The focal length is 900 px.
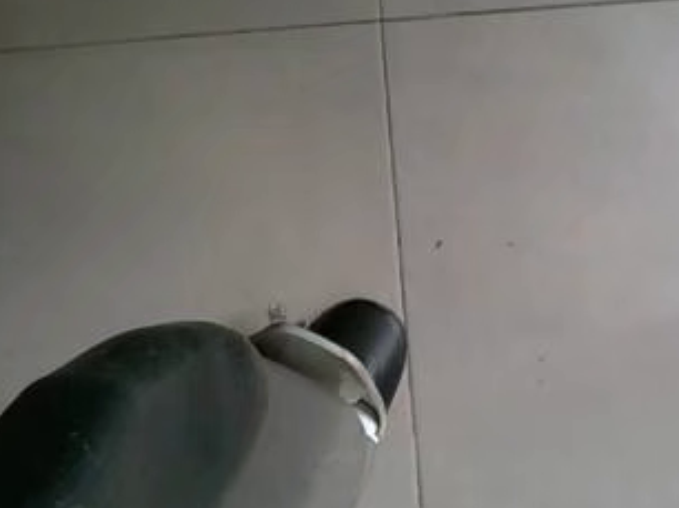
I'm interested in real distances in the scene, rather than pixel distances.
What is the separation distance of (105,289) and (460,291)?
0.844ft

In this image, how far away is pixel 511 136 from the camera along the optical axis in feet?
2.127

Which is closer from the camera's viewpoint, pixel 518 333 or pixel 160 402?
pixel 160 402

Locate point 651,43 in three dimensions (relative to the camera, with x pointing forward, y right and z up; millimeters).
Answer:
(642, 230, 156)

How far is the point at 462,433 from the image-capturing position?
2.101 feet

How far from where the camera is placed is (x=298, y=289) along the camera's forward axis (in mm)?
659

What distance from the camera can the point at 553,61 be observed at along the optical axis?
64.8cm

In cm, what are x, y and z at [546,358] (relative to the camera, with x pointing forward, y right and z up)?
(63.6, 15.0, -7.6)

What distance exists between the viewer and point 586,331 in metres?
0.634

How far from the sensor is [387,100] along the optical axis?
65.9cm

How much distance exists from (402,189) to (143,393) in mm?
583

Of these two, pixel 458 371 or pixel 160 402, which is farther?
pixel 458 371

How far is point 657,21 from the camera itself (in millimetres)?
642

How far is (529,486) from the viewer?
2.076 ft

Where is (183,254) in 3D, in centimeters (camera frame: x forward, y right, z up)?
(66.9, -11.1, -0.1)

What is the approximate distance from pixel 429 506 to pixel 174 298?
238 mm

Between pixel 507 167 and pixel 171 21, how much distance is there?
0.268 m

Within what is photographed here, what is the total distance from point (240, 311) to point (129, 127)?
15.7 cm

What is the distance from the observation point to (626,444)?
0.626 meters

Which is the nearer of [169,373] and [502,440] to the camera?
[169,373]

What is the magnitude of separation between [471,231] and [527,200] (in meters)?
0.046
